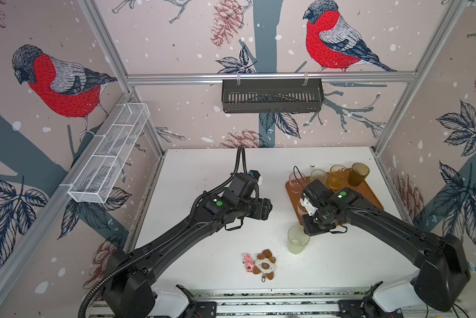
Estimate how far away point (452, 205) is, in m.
0.780
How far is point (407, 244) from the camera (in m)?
0.458
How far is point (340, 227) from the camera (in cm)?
94.0
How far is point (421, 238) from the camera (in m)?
0.454
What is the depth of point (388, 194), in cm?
105.1
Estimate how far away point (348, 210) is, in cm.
55.5
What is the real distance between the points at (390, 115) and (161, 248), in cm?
113.5
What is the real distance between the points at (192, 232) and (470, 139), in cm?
85.5
